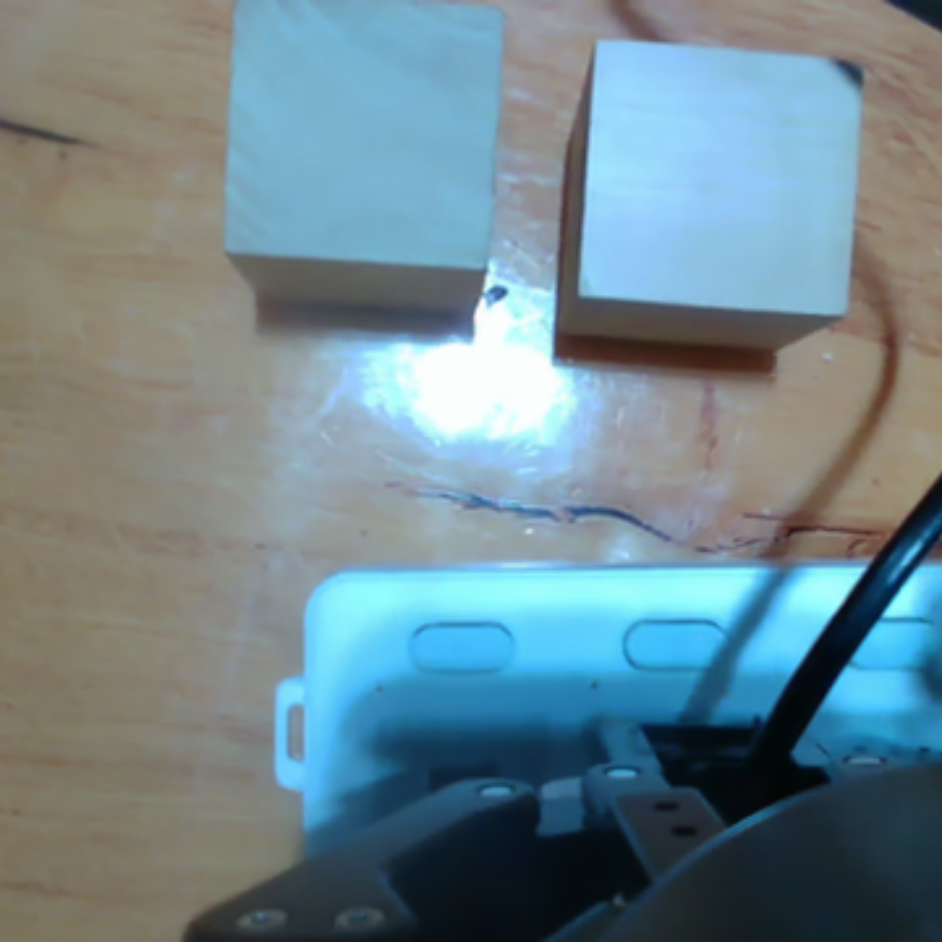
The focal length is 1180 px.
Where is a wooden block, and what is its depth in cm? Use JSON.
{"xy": [367, 77], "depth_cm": 21.4}
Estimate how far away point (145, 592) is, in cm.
26.0
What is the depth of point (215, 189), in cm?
26.4
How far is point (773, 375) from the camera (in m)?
0.267
